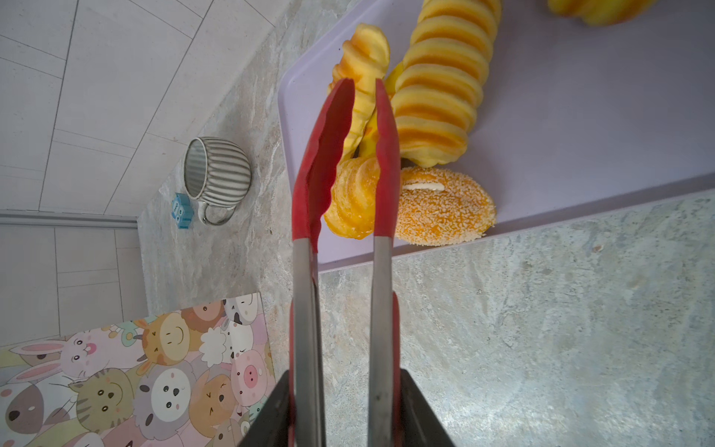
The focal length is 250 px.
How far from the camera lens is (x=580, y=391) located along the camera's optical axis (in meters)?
0.18

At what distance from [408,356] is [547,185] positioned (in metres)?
0.19

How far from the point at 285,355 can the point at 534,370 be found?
12.06 inches

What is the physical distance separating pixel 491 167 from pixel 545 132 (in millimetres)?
41

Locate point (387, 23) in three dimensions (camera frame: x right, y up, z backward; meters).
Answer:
(0.046, 0.222, -0.273)

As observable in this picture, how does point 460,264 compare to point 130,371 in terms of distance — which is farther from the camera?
point 130,371

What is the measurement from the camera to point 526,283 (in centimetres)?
20.4

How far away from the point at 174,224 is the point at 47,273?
1.225 ft

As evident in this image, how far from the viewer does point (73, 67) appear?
383 mm

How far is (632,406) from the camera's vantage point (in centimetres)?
17.0

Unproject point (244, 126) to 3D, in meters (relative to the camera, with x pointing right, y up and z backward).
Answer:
(-0.174, 0.187, -0.435)

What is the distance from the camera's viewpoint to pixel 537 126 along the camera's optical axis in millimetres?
197

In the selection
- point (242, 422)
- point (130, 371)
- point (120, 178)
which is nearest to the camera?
point (130, 371)

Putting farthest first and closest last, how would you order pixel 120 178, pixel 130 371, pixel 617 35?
1. pixel 120 178
2. pixel 130 371
3. pixel 617 35

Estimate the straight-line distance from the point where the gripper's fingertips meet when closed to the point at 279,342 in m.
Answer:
0.32

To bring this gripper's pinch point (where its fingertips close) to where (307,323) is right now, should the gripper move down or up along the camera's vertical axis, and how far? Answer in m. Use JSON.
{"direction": "up", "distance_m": 0.023}

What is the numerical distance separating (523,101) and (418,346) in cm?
22.4

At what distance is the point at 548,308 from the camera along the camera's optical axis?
196 millimetres

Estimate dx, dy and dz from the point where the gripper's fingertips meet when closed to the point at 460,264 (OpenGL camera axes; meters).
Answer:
(0.109, 0.030, -0.139)

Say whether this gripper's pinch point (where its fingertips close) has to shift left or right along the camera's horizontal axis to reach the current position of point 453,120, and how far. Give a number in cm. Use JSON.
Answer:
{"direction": "right", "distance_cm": 8.0}

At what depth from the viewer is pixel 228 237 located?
46.6 cm

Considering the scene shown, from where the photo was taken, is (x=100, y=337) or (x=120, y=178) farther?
(x=120, y=178)

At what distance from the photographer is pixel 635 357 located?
6.66 inches

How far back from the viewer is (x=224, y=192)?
379mm

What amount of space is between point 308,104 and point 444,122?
0.726ft

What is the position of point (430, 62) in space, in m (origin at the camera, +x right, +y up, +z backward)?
(0.063, 0.123, -0.185)

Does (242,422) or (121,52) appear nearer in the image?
(242,422)
